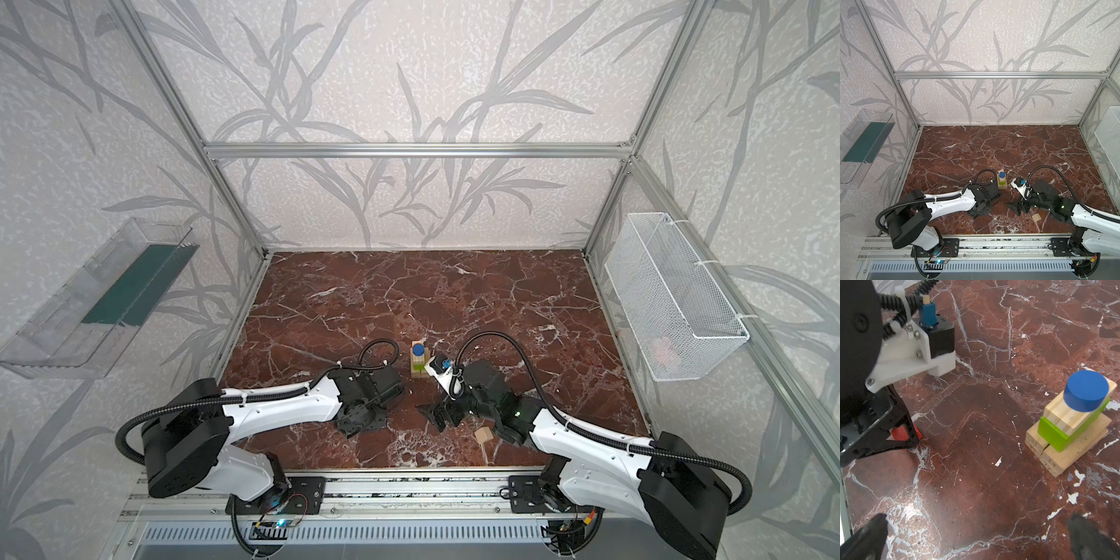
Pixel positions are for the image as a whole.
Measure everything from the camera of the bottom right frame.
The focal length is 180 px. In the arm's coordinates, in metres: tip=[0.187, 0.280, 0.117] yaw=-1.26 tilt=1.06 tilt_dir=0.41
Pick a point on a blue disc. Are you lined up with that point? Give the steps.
Blue disc: at (1085, 393)
Spot straight below the gripper: (993, 534)
Error right in the image ≈ 0.086 m
Error up in the image ≈ 0.084 m
Image right, in the arm's axes = (cos(yaw), sin(yaw)) = (cos(-1.26), sin(-1.26)) = (0.306, -0.952)
Image up, in the arm's axes = (-sin(yaw), cos(yaw)) = (0.952, 0.306)
Move = error right × image right + error up × image up = 0.086 × (0.306, -0.952) + 0.084 × (0.952, 0.306) = (0.106, -0.056) m
Goal = tip + move = (0.187, 0.280) + (0.106, -0.056) = (0.293, 0.224) m
Length of the move = √(0.106² + (-0.056)²) = 0.120 m
Lined up (within 0.02 m)? 0.120 ≥ 0.02, so no
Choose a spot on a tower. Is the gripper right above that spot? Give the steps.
Tower: at (1069, 451)
Spot straight below the gripper: (993, 534)
Error right in the image ≈ 0.082 m
Error up in the image ≈ 0.064 m
Image right, in the arm's axes = (cos(yaw), sin(yaw)) = (cos(-1.26), sin(-1.26)) = (0.306, -0.952)
Image up, in the arm's axes = (-sin(yaw), cos(yaw)) = (0.952, 0.306)
Move = error right × image right + error up × image up = 0.082 × (0.306, -0.952) + 0.064 × (0.952, 0.306) = (0.086, -0.058) m
Goal = tip + move = (0.187, 0.280) + (0.086, -0.058) = (0.273, 0.222) m
Length of the move = √(0.086² + (-0.058)²) = 0.104 m
Lined up (within 0.02 m)? 0.104 ≥ 0.02, so no
